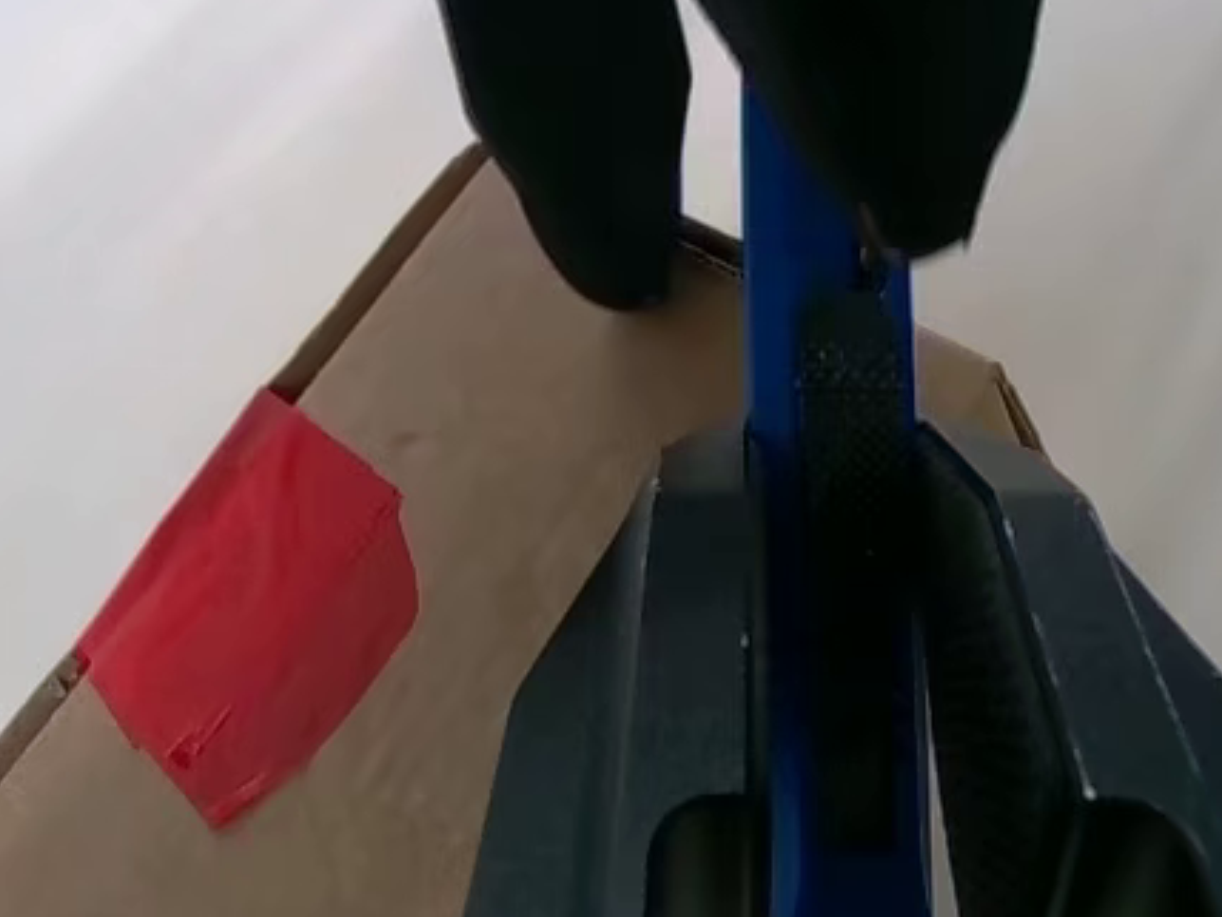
The estimated width of the red tape at [263, 605] is 40mm.
Looking through the camera, the red tape at [263, 605] is about 132mm away.
